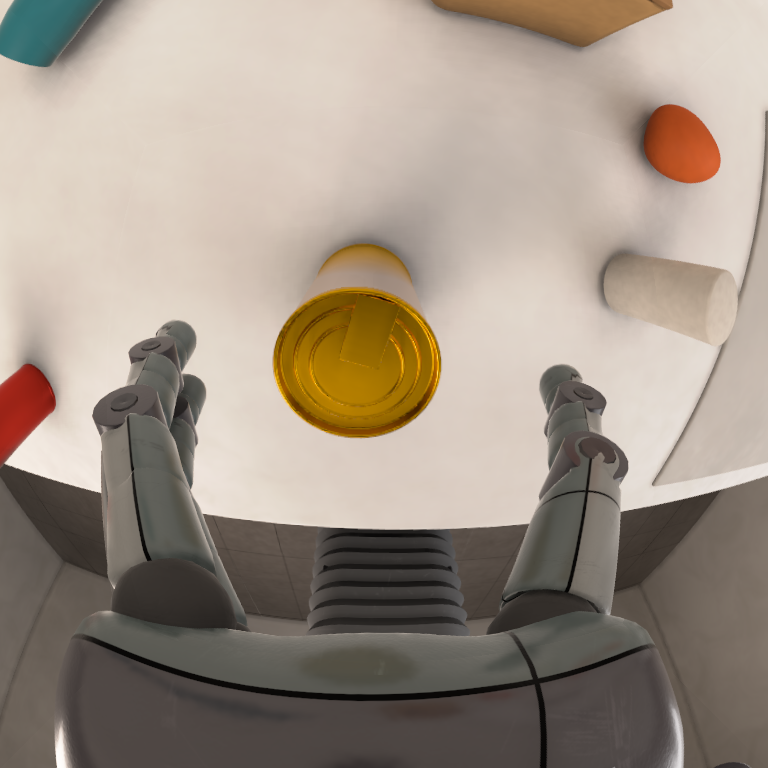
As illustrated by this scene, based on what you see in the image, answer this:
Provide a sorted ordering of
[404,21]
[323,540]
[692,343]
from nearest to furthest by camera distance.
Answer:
[404,21] → [692,343] → [323,540]

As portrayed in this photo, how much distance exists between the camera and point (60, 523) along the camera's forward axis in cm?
185.3

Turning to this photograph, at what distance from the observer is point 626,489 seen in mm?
315

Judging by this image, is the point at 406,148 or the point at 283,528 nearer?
the point at 406,148

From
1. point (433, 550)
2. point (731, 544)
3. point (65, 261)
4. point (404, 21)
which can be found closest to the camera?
point (404, 21)

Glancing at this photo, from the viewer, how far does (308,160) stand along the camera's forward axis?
163mm

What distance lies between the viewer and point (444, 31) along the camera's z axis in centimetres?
12.3

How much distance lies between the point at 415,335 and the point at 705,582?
362.0 centimetres

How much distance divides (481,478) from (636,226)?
23.3 cm

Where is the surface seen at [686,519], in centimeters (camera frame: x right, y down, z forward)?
(249.5, 111.8, 200.8)

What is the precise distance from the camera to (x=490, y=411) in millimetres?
252

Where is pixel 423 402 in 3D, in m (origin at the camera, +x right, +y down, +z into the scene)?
(0.014, 0.007, 0.126)

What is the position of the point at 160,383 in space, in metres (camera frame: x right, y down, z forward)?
(-0.058, 0.000, 0.080)

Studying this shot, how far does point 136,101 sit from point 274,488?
314 millimetres

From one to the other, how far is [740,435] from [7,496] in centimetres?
405.0

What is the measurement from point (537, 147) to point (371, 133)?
95 mm

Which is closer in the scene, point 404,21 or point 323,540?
point 404,21

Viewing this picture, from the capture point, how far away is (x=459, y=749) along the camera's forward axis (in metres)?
0.02

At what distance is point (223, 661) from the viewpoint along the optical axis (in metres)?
0.03

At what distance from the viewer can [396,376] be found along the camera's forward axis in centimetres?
12.4

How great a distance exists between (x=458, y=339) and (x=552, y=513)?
167mm

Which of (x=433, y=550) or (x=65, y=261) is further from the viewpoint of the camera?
(x=433, y=550)

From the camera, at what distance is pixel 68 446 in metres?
0.27
